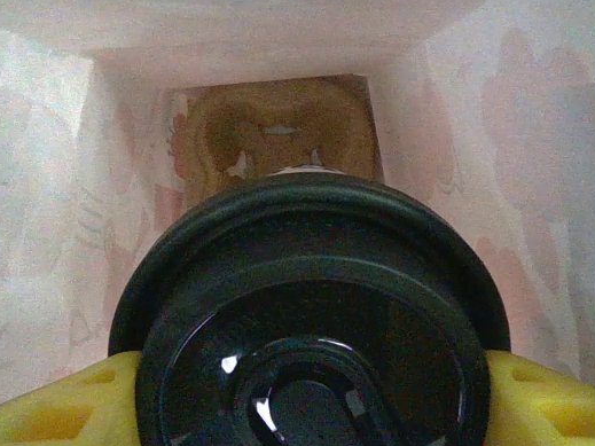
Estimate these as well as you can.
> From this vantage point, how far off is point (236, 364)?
approx. 8 centimetres
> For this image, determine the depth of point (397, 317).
approx. 8 centimetres
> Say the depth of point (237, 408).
approx. 8 centimetres
